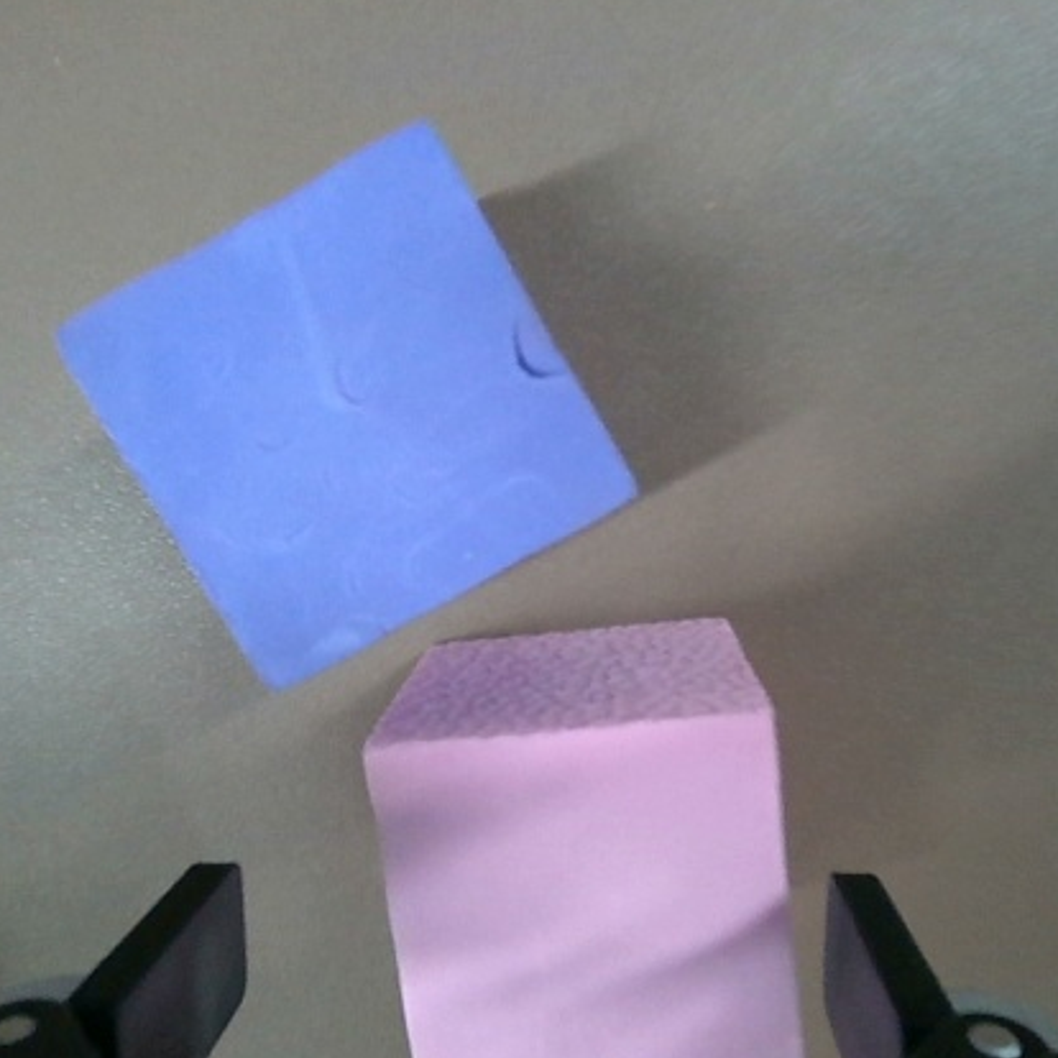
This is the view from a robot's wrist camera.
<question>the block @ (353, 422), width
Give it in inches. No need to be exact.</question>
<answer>2 in, roughly.</answer>
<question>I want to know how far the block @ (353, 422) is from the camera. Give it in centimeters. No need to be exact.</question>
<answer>13 cm.</answer>
